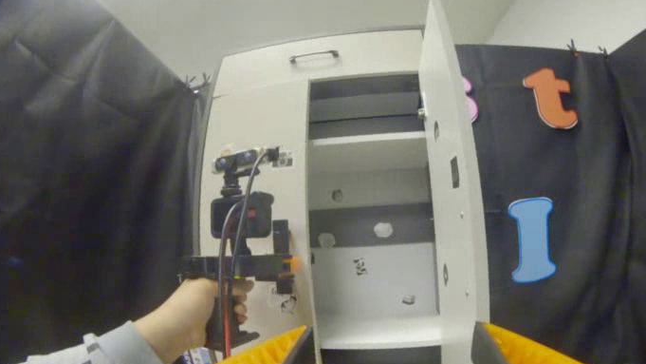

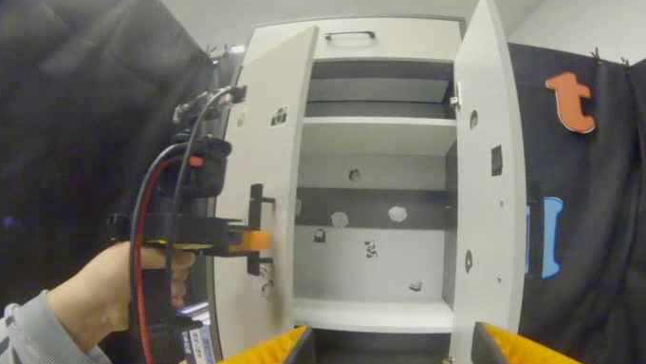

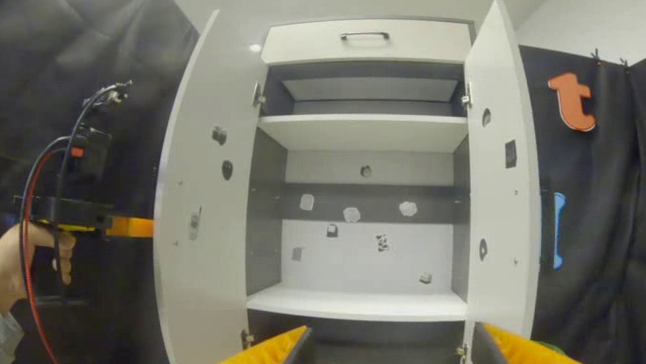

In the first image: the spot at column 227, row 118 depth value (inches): 24.2
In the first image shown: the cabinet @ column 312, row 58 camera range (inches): 25.9
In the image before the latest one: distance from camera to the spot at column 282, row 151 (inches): 16.4
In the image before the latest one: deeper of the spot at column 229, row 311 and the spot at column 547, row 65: spot at column 547, row 65
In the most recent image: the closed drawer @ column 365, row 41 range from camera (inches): 25.6
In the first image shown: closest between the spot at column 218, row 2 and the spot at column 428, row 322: spot at column 428, row 322
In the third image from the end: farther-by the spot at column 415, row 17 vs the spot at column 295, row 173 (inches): 60.0
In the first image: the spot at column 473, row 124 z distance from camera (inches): 36.3
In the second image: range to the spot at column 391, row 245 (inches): 32.0
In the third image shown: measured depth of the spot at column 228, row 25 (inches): 20.1
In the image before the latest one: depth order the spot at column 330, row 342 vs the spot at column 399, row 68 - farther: spot at column 330, row 342
